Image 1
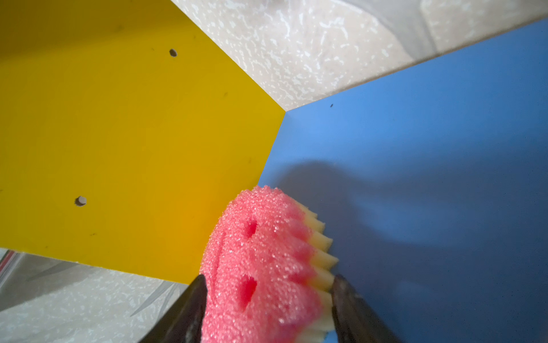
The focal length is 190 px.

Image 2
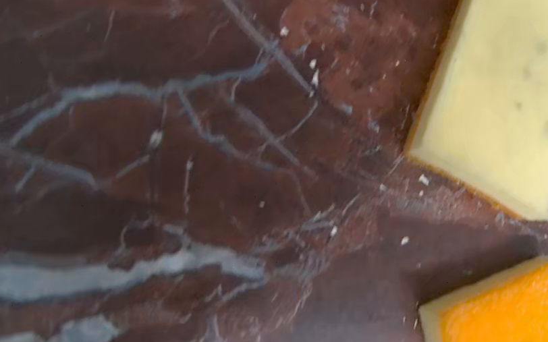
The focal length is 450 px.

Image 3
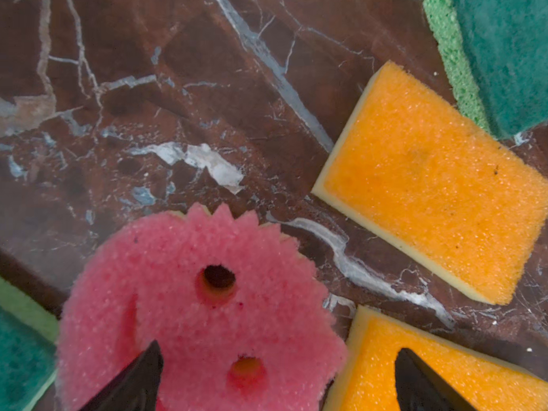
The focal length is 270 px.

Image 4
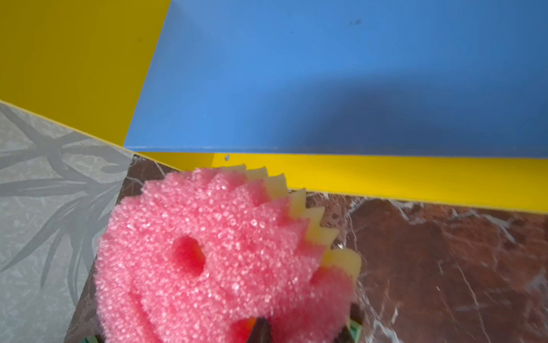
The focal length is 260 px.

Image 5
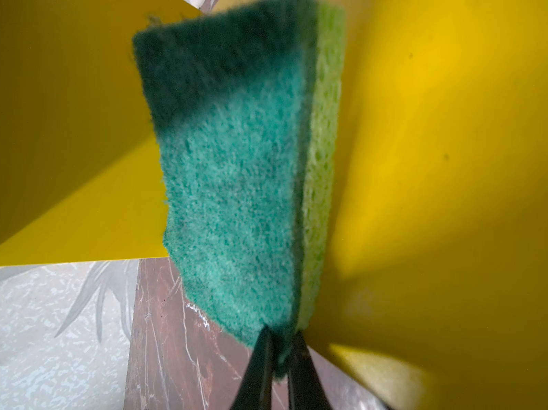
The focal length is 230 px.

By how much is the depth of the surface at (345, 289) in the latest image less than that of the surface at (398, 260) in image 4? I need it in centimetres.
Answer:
17.5 centimetres
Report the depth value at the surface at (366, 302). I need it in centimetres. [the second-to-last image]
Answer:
about 26.4 centimetres
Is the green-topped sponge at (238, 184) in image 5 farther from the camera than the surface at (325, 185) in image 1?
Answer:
no
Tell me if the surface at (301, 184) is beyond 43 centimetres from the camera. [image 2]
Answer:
no
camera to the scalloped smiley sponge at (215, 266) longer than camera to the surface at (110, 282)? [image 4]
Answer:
no
